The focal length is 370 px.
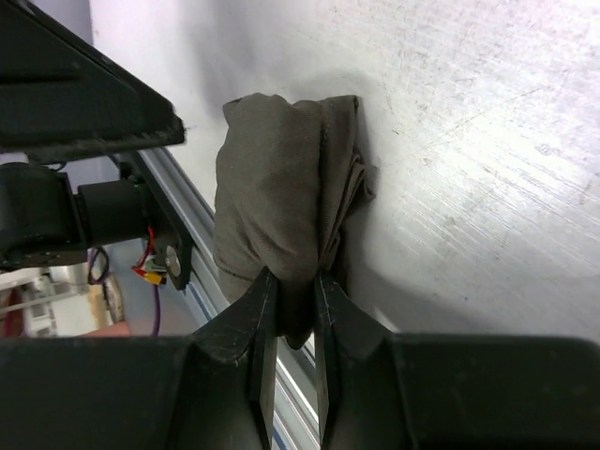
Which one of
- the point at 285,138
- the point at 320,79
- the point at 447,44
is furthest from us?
the point at 320,79

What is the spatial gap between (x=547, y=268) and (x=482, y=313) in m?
0.03

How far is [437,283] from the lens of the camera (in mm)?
123

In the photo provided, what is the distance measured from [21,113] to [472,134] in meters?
0.15

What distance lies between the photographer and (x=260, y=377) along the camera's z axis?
0.06 m

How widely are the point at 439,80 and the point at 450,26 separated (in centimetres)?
1.4

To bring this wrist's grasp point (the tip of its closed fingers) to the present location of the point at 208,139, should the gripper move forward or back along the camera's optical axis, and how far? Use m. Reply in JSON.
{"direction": "forward", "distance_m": 0.099}

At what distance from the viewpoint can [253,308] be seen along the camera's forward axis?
98 millimetres

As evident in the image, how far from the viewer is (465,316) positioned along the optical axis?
0.12 m

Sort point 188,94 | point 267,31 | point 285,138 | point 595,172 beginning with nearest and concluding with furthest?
point 595,172 < point 285,138 < point 267,31 < point 188,94

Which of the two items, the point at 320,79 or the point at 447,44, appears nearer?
the point at 447,44

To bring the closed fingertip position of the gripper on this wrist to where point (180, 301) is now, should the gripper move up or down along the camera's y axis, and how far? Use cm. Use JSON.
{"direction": "down", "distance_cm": 6.2}

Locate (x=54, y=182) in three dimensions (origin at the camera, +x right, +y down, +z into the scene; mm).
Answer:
(-212, -36, 318)

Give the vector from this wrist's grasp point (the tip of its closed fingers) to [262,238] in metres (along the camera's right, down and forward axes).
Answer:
(-0.010, -0.013, -0.016)

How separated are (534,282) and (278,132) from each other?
0.09 m

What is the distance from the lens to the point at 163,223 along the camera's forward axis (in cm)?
34.4

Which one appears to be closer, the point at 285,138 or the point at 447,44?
the point at 447,44

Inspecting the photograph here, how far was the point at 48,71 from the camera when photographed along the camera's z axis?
127mm

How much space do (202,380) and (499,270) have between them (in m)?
0.10

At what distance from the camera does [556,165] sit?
89mm

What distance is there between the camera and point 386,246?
0.454 feet

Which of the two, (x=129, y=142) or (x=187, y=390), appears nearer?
(x=187, y=390)

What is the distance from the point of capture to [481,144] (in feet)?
0.34

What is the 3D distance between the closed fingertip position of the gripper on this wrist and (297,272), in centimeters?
2.0

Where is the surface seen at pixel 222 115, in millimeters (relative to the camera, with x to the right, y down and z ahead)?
(-46, -66, 225)

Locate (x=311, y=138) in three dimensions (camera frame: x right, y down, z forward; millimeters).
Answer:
(5, -30, 130)

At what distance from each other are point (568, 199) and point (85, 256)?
0.38 meters
